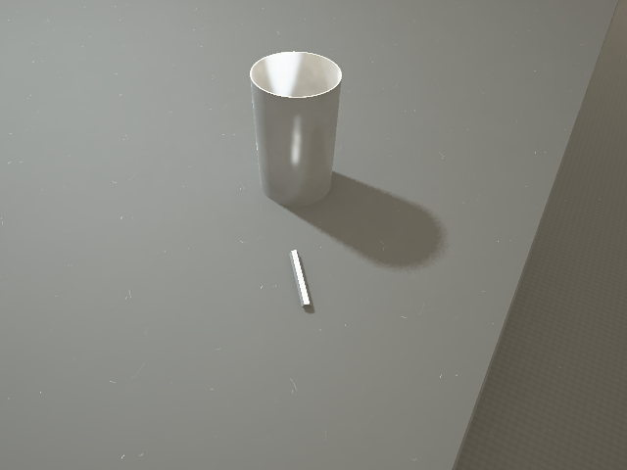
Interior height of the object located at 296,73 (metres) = 0.126
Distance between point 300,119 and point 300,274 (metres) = 0.136
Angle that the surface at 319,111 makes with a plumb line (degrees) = 1
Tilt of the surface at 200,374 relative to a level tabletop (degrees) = 0
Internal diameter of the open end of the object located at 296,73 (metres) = 0.080
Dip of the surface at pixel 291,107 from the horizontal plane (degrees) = 89
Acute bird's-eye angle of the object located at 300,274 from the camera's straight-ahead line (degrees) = 14
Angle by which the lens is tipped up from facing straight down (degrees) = 43
